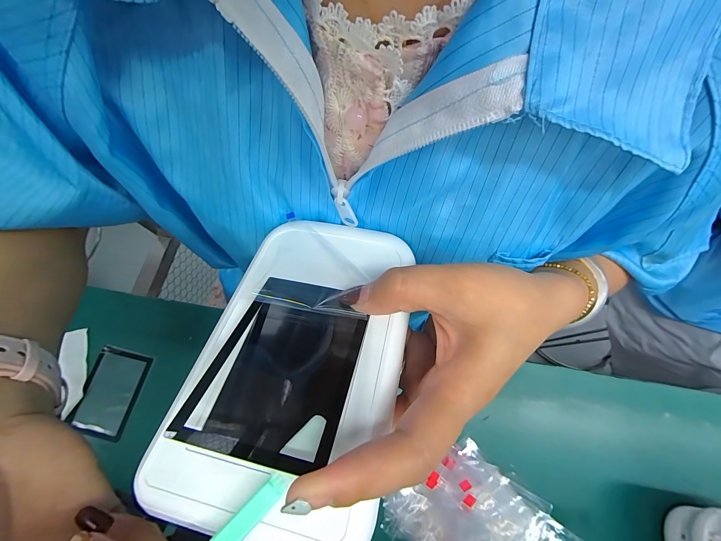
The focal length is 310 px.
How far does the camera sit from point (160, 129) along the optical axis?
6.80 inches

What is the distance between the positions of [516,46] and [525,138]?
0.147 feet

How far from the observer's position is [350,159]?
0.16 meters

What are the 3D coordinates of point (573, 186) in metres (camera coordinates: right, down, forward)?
(0.106, -0.042, 0.155)

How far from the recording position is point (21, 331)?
16.3cm

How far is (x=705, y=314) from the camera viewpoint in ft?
1.72

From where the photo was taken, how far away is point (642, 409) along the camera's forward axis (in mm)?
327

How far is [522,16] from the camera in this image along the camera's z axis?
0.10 m

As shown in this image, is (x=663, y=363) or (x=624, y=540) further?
(x=663, y=363)

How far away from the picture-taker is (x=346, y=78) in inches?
4.97

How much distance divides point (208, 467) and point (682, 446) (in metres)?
0.44

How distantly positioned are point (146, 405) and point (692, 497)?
547 millimetres

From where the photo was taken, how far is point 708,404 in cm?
31.9

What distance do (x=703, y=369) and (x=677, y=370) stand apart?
35 mm

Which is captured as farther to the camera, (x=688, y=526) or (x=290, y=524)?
(x=688, y=526)

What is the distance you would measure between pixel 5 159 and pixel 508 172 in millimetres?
281

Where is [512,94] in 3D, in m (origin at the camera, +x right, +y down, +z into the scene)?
(0.051, -0.058, 0.103)

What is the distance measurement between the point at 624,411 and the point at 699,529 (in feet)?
0.33

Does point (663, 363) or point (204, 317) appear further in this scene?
point (663, 363)

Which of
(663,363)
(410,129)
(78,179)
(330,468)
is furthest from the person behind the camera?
(663,363)

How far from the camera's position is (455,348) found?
0.14 metres

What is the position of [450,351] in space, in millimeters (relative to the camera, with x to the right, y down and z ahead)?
(40, 36, 137)

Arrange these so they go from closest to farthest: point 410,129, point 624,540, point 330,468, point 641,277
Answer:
1. point 330,468
2. point 410,129
3. point 641,277
4. point 624,540
